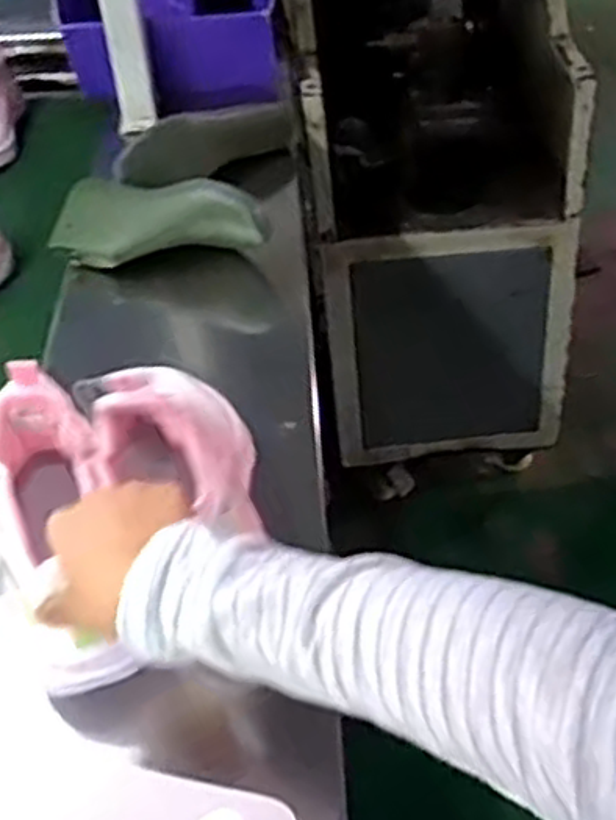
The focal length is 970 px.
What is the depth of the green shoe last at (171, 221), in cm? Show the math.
Edges: (55, 223), (268, 226)
Actual size ≈ 20.9 cm
Size in the image = √((268 − 55)² + (226 − 223)²) = 213 px
Depth = focal length × actual size ÷ size in the image = 970 × 20.9 ÷ 213 = 95.2 cm
